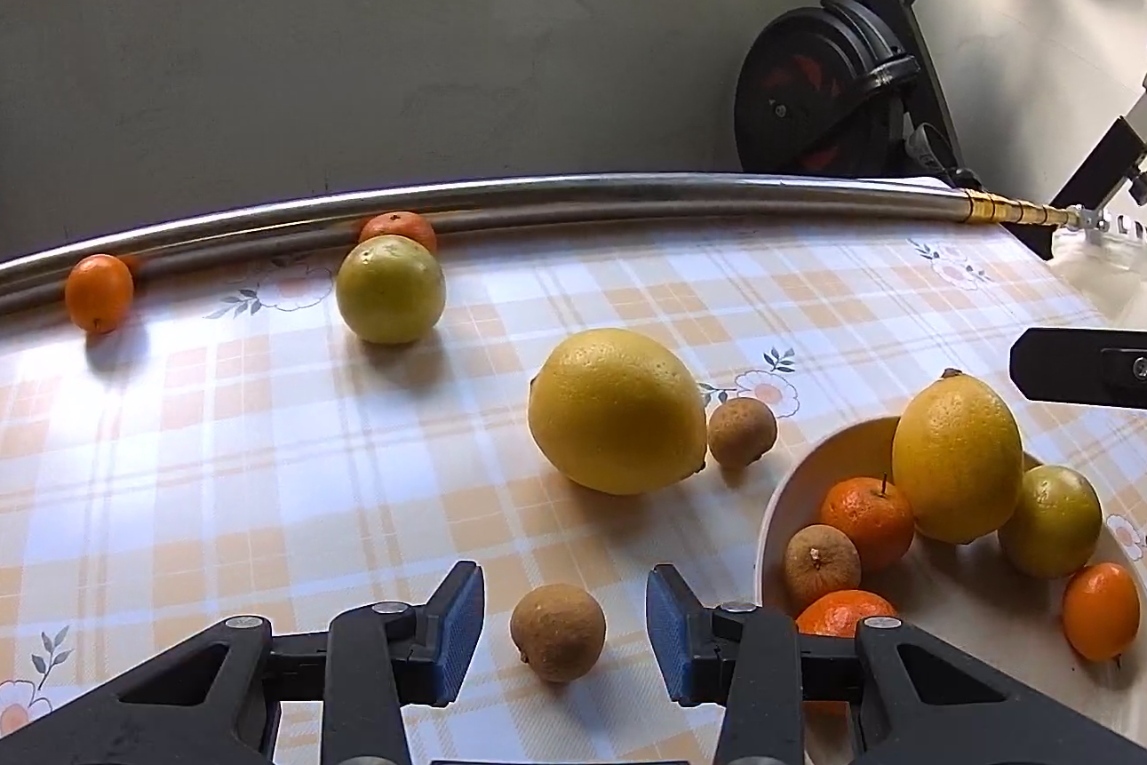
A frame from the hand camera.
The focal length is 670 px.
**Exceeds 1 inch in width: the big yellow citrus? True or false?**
True

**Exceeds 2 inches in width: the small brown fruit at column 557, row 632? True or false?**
False

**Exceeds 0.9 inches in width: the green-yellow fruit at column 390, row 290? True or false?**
True

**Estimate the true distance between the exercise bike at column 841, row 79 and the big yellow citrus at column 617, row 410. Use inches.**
45.9

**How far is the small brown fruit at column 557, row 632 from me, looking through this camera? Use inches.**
6.9

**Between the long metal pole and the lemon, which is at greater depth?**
long metal pole

